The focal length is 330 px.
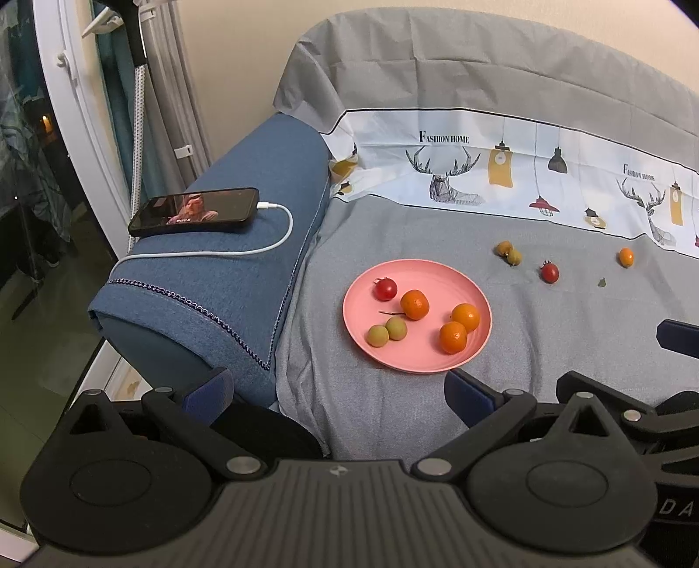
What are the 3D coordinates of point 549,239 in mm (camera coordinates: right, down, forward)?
(415, -106, 548)

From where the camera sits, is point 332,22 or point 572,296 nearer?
point 572,296

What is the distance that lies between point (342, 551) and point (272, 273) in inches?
14.23

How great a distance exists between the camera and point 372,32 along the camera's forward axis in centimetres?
57.9

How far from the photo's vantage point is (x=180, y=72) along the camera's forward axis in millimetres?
752

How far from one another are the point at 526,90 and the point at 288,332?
0.762 m

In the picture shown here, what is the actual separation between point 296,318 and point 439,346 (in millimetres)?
189

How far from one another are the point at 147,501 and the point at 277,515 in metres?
0.025

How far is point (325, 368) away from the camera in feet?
1.242

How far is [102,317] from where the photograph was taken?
0.265 m

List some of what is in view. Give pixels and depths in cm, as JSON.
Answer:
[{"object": "blue armrest", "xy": [244, 262], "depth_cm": 33.7}, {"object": "phone", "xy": [194, 210], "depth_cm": 35.3}]

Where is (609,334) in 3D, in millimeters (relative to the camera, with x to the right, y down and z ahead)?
(415, 64, 374)

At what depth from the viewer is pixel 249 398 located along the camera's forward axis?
31.8 centimetres

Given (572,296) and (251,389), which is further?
(572,296)

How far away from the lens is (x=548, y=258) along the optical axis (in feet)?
1.678

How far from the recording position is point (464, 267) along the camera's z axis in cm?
51.2

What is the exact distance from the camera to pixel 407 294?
0.421m

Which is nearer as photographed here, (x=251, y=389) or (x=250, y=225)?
(x=251, y=389)
